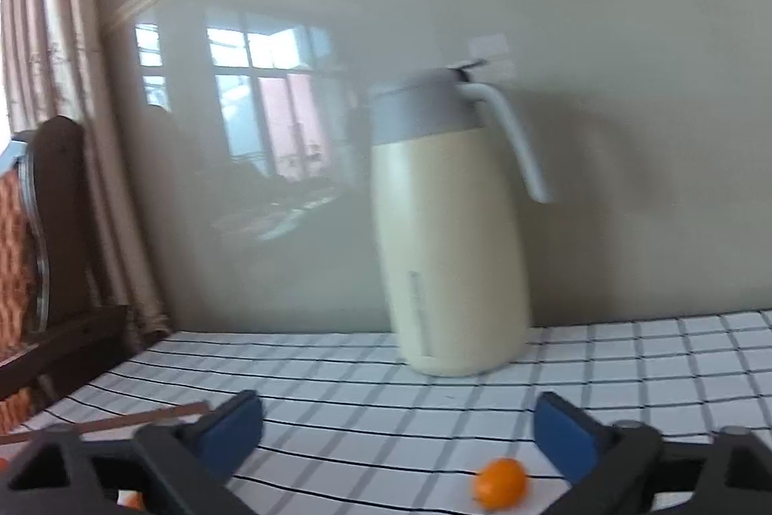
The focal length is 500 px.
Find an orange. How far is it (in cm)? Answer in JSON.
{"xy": [501, 484], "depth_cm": 26.3}
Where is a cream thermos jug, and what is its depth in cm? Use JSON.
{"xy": [446, 230], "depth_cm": 41.3}
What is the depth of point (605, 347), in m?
0.44
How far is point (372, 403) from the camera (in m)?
0.43
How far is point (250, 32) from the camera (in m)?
0.58
